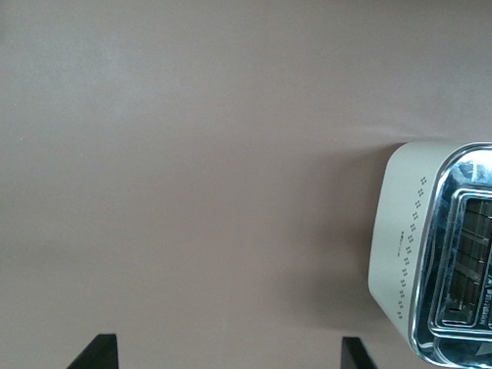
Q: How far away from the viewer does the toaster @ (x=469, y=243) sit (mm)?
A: Approximately 419 millimetres.
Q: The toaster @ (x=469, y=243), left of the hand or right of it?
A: Right, as far as I can tell.
